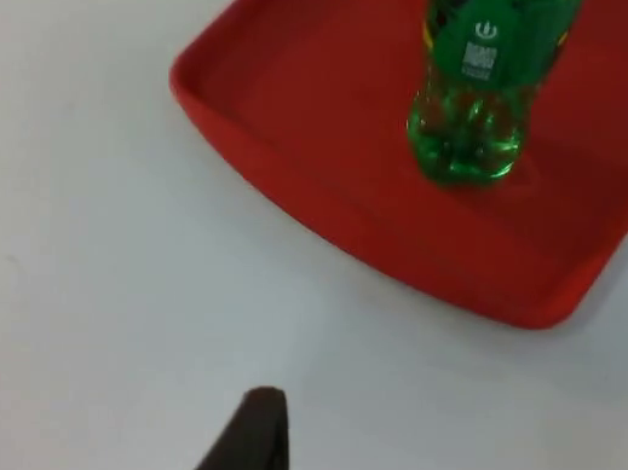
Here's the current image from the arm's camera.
Does the point at (284,0) or the point at (232,260) sit farther from the camera?
A: the point at (284,0)
B: the point at (232,260)
Answer: A
What distance separates the point at (102,297) from the camera?
A: 383 millimeters
B: 210 millimeters
C: 115 millimeters
Answer: A
How far into the scene is the point at (136,215), counting from the camera?
A: 403 millimeters
B: 214 millimeters
Answer: A
200 millimeters — is the point at (29,381) closer than that to the camera?
A: No
B: Yes
Answer: A
If I'm looking through this camera, how far away is the point at (35,193)?
A: 215 millimeters
B: 782 millimeters
C: 1493 millimeters
D: 410 millimeters
Answer: D
